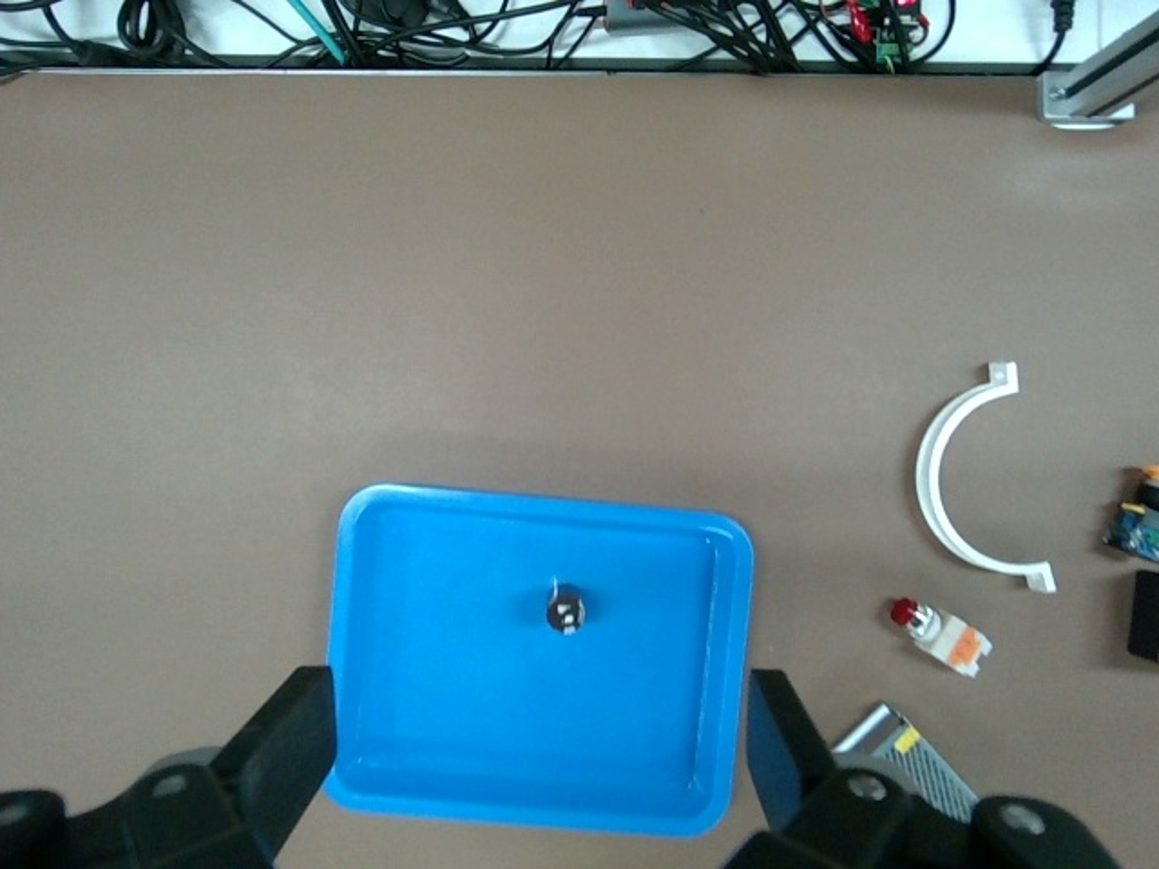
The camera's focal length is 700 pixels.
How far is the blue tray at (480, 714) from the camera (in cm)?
56.9
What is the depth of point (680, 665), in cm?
59.3
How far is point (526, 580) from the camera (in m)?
0.587
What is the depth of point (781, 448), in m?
0.599
